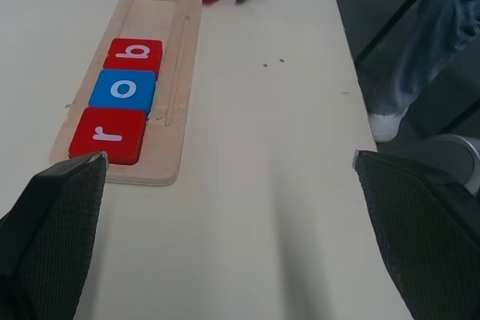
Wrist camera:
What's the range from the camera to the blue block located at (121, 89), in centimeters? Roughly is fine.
The camera is 22 cm from the blue block located at (121, 89).
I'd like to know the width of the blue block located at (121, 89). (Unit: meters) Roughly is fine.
About 0.03 m across.
